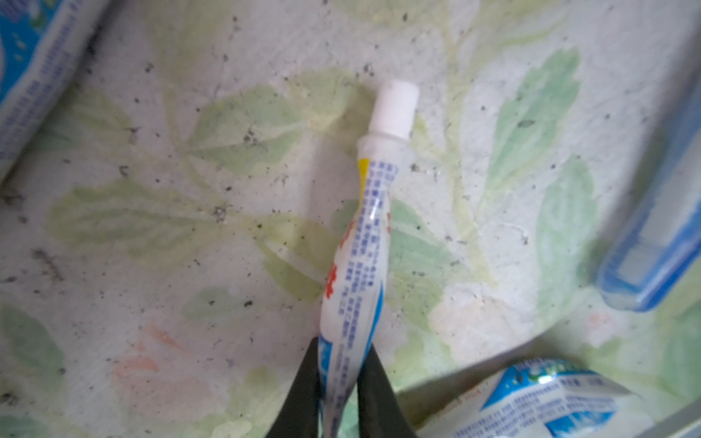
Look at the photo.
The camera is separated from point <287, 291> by 9 cm.
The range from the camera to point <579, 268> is 9 cm.
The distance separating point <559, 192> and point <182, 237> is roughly 13 cm.
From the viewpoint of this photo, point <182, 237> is 8 cm away.
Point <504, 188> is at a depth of 8 cm.
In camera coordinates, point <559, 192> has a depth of 9 cm.
